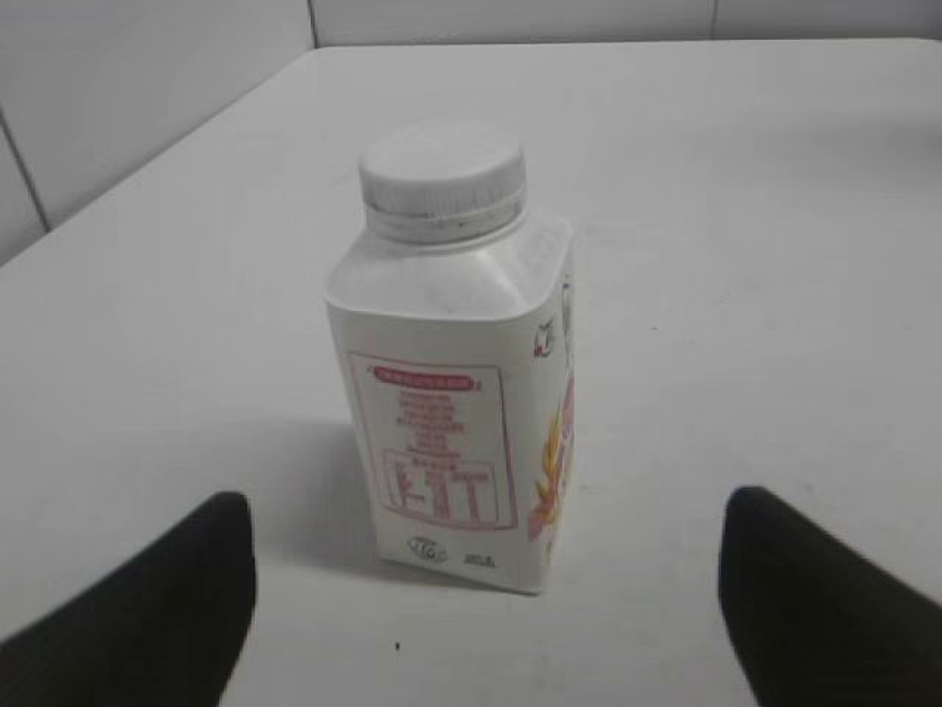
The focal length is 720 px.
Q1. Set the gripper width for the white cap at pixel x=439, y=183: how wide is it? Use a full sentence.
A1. A gripper closing on the white cap at pixel x=439, y=183 needs an opening of about 1.5 in.

